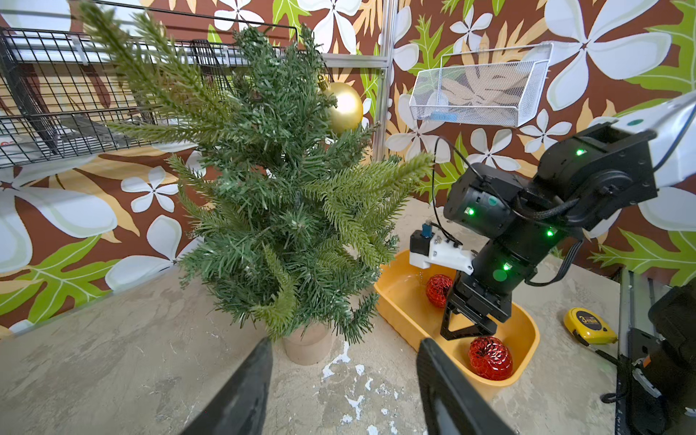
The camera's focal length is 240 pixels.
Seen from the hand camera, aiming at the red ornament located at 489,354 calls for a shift down.
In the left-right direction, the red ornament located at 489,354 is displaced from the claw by 19.8 cm right.
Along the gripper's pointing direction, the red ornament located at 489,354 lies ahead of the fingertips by 15.6 cm.
